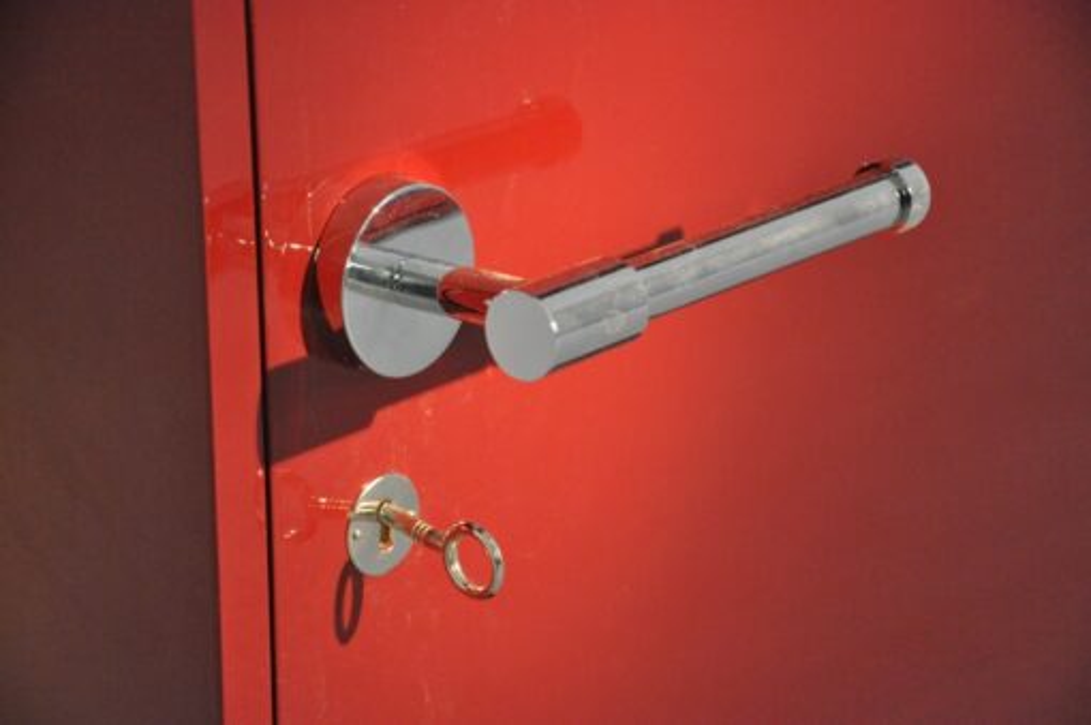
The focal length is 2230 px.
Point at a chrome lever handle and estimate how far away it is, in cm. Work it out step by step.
Pixel: (574, 306)
Opposite edges: (326, 302), (920, 221)
Span in the image = √((920 − 326)² + (302 − 221)²) = 599 px
Actual span ≈ 15.3 cm
Distance = focal length × actual span ÷ span in the image = 2230 × 15.3 ÷ 599 = 57.0 cm
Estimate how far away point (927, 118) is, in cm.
72.1
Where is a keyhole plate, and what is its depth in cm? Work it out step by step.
Pixel: (373, 531)
Opposite edges: (366, 574), (396, 473)
Span in the image = √((396 − 366)² + (574 − 473)²) = 105 px
Actual span ≈ 2.8 cm
Distance = focal length × actual span ÷ span in the image = 2230 × 2.8 ÷ 105 = 59.5 cm
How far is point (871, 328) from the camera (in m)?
0.727
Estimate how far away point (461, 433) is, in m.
0.613
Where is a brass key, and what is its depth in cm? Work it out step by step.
Pixel: (409, 525)
Opposite edges: (354, 510), (503, 576)
Span in the image = √((503 − 354)² + (576 − 510)²) = 163 px
Actual span ≈ 4.4 cm
Distance = focal length × actual span ÷ span in the image = 2230 × 4.4 ÷ 163 = 60.2 cm
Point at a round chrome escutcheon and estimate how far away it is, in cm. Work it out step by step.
Pixel: (392, 272)
Opposite edges: (386, 375), (396, 178)
Span in the image = √((396 − 386)² + (375 − 178)²) = 197 px
Actual span ≈ 5.0 cm
Distance = focal length × actual span ÷ span in the image = 2230 × 5.0 ÷ 197 = 56.6 cm
